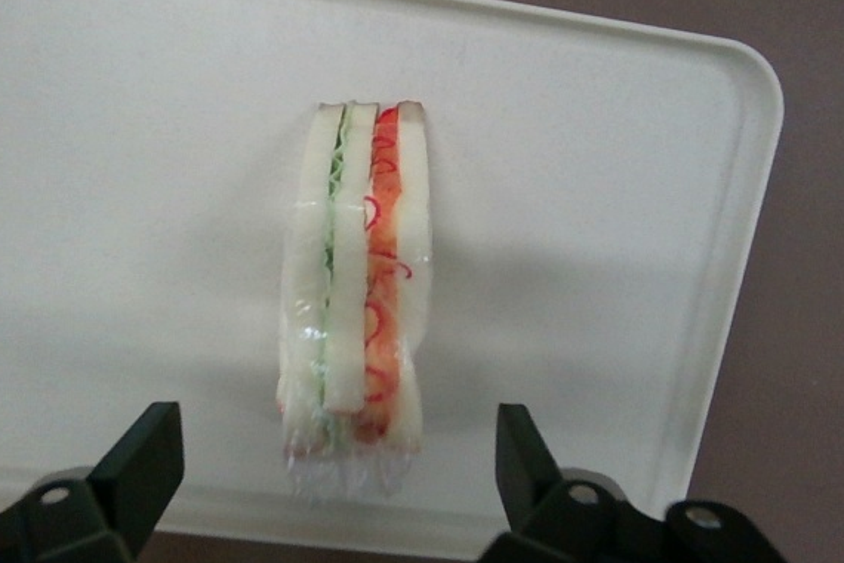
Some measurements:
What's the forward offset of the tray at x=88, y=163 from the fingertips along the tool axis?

10.2 centimetres

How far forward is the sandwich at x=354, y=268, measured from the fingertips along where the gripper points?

2.8 centimetres

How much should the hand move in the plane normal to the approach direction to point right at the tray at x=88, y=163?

11.9 centimetres to the left; 6.6 centimetres up

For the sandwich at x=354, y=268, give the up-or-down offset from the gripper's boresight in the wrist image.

3.6 centimetres up

